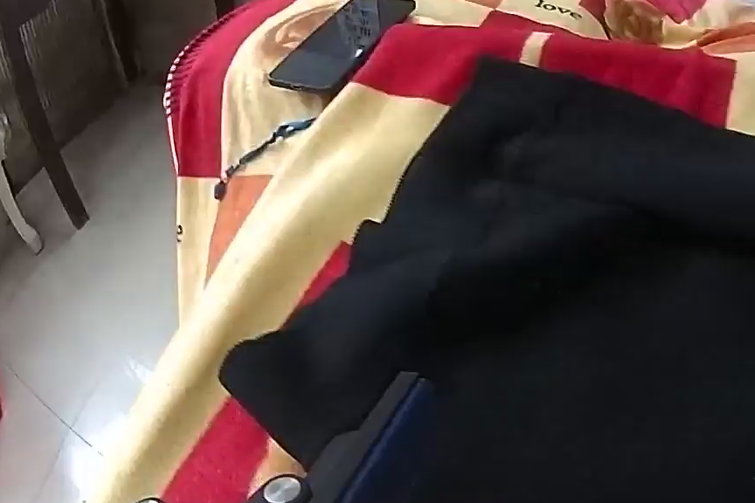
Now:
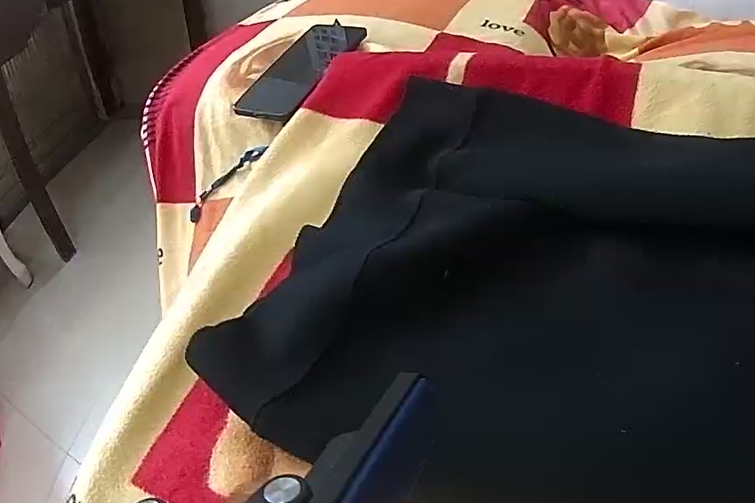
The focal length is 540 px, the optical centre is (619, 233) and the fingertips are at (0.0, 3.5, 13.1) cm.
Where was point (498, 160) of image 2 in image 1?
[587, 155]
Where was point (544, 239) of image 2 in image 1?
[643, 249]
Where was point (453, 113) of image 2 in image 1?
[530, 100]
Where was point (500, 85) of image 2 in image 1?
[581, 71]
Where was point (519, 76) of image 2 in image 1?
[602, 63]
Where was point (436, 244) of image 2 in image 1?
[521, 250]
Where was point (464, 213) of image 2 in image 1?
[551, 216]
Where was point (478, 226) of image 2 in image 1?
[566, 232]
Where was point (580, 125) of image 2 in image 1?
[673, 123]
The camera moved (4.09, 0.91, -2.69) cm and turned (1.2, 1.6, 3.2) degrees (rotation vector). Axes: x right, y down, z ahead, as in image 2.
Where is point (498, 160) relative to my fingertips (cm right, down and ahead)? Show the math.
In image 1: (587, 155)
Lens distortion: small
With the camera's turn undone = (587, 155) rotated by (-1.2, -1.6, -3.2) degrees = (568, 169)
Parallax in x = 568 − 498 = 70 px
Pixels from centre = 568 − 619 = -51 px
Depth = (focal length × move right − pixels from centre × move ahead) ÷ parallax = (540 × 4.09 − (-51) × (-2.69)) ÷ 70 = (2208.6 − 137.19) ÷ 70 = 2071.41 ÷ 70 = 29.6 cm
Right of the camera ≈ -6.8 cm
Down from the camera ≈ -4.1 cm
Offset = (right, down, depth) − fingertips = (-6.8, -4.1, 29.6) − (0.0, 3.5, 13.1) = (-6.8, -7.6, 16.5) cm
Between the fingers? no
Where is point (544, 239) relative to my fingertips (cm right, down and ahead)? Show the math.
In image 1: (643, 249)
Lens distortion: small
With the camera's turn undone = (643, 249) rotated by (-1.2, -1.6, -3.2) degrees = (629, 259)
Parallax in x = 629 − 544 = 85 px
Pixels from centre = 629 − 619 = 10 px
Depth = (focal length × move right − pixels from centre × move ahead) ÷ parallax = (540 × 4.09 − 10 × (-2.69)) ÷ 85 = (2208.6 − (-26.9)) ÷ 85 = 2235.5 ÷ 85 = 26.3 cm
Right of the camera = (x − centre x) × depth ÷ focal length = (544 − 619) × 26.3 ÷ 540 = -3.7 cm
Down from the camera = (y − centre y) × depth ÷ focal length = (239 − 233) × 26.3 ÷ 540 = 0.3 cm
Offset = (right, down, depth) − fingertips = (-3.7, 0.3, 26.3) − (0.0, 3.5, 13.1) = (-3.7, -3.2, 13.2) cm
Between the fingers? no
